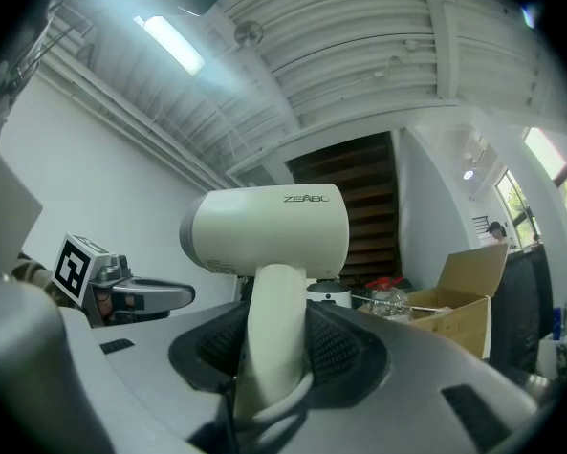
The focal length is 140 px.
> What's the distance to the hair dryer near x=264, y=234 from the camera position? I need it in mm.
~90 millimetres
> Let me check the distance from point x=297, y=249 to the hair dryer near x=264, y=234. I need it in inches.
~0.9 inches
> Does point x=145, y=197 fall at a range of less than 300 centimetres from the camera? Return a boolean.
True
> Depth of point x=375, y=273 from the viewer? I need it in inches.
~81.8 inches
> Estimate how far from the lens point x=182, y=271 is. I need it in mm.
~1572 millimetres
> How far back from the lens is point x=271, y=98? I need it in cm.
~103.4 centimetres
